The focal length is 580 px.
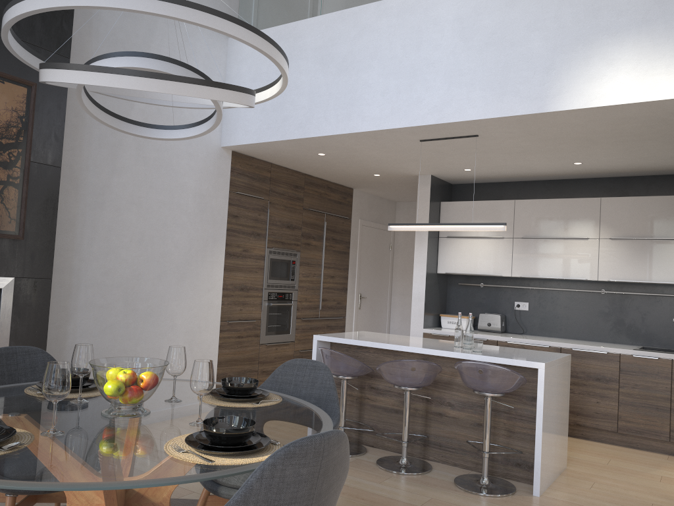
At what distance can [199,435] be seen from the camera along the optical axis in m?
1.80

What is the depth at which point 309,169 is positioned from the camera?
640 cm

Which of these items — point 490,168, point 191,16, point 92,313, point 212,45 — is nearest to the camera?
point 191,16

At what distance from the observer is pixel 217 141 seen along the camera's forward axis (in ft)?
18.0

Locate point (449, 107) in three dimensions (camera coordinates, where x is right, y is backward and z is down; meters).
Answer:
(0.82, -4.27, -1.07)

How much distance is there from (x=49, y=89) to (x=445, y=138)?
2.89 m

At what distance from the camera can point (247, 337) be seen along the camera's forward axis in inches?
232

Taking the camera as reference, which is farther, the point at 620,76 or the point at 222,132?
the point at 222,132

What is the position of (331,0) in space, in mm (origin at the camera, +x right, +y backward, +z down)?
(-48, -5057, -2181)

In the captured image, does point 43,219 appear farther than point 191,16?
Yes

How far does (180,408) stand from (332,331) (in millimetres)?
4967

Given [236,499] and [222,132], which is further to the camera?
[222,132]

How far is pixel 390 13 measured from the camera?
15.1 ft

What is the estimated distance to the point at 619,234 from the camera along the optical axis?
5.48 m

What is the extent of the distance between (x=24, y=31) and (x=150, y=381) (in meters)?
2.73

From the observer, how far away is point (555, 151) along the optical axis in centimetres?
493

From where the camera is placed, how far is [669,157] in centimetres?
492

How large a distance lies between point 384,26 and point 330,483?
3895 mm

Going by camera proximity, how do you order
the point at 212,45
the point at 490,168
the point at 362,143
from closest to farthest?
the point at 362,143, the point at 212,45, the point at 490,168

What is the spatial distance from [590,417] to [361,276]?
11.1ft

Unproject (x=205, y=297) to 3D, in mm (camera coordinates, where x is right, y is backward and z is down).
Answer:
(-1215, -5401, 411)

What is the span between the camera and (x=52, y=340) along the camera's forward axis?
4.17 m

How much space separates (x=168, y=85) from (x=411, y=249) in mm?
6700
